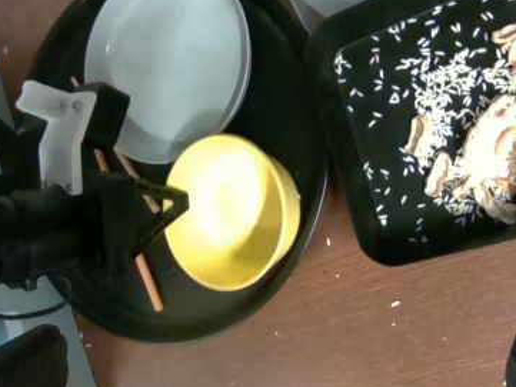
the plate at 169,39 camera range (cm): 44.4
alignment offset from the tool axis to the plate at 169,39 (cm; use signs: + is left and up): (11.3, 1.1)
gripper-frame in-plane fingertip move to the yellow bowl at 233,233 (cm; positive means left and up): (4.7, -13.9)
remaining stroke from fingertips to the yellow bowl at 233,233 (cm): 28.0
